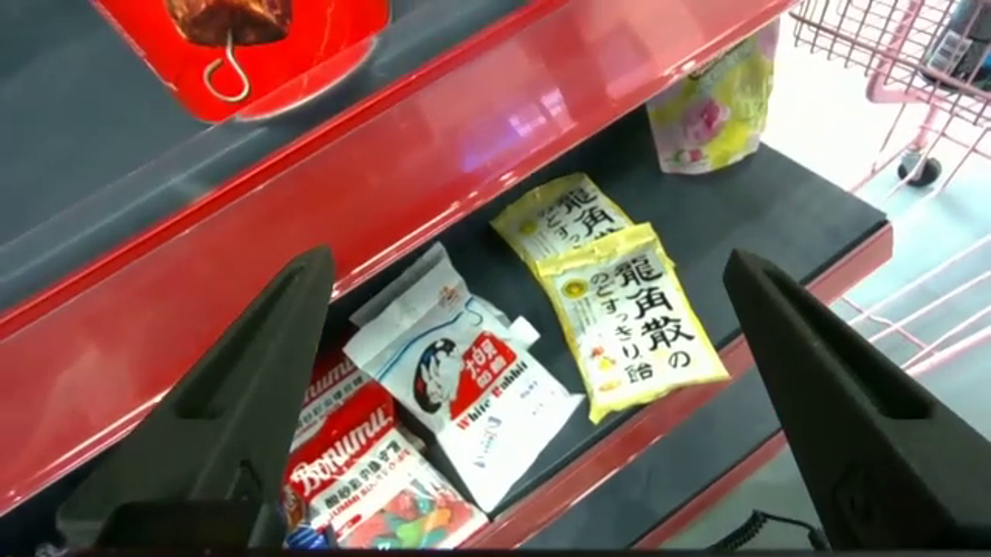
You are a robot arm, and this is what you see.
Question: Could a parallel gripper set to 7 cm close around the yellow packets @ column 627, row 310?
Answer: No.

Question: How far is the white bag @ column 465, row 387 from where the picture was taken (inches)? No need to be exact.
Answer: 20 in.

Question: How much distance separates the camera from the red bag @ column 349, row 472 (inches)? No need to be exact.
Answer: 19 in.

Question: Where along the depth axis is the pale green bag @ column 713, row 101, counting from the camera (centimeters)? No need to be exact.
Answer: 56 cm.

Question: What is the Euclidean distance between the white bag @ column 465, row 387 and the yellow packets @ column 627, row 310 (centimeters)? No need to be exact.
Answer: 18 cm.

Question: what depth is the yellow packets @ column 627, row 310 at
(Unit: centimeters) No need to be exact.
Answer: 52 cm.

